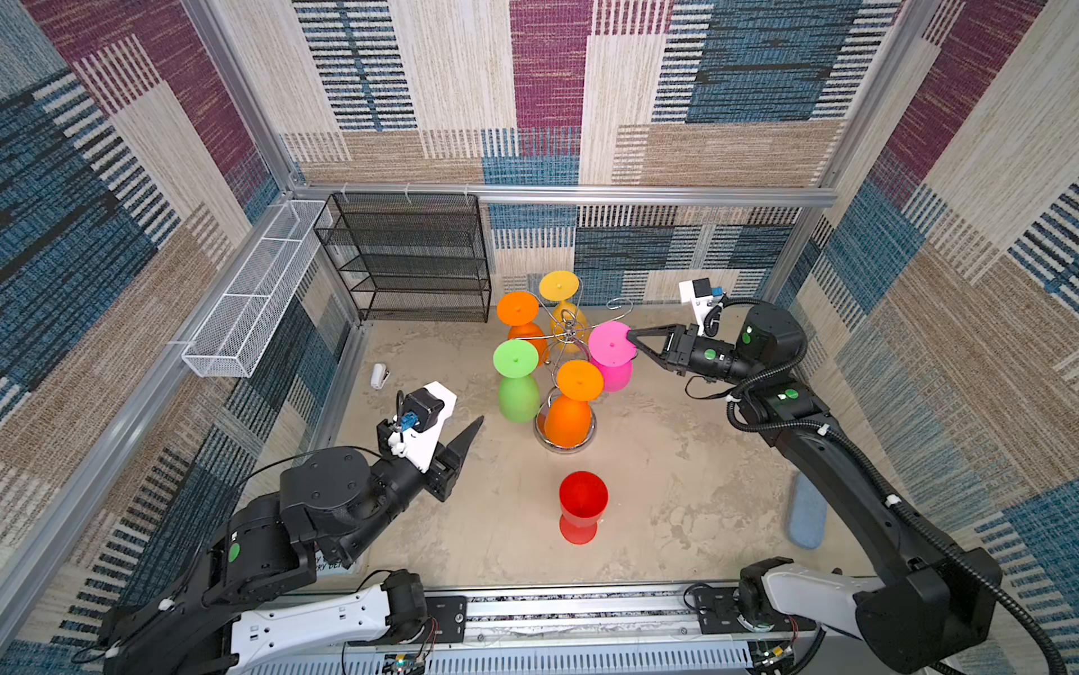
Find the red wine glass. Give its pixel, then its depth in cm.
(583, 499), 79.6 cm
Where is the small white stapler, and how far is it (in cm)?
(380, 373), 105.3 cm
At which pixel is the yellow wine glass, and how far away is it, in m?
(570, 328), 0.741 m
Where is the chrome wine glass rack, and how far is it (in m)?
(568, 449), 0.964 m
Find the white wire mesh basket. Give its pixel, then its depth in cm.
(231, 337), 72.0 cm
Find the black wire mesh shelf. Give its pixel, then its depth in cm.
(403, 257), 112.6 cm
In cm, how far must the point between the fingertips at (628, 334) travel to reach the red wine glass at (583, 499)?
33.1
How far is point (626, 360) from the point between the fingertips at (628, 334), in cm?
4.0
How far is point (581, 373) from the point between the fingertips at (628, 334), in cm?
9.7
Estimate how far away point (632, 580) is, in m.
0.80
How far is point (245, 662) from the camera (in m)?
0.51
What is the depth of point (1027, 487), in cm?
59.2
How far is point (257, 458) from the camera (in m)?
0.84
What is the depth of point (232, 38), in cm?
74.5
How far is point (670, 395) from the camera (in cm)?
105.2
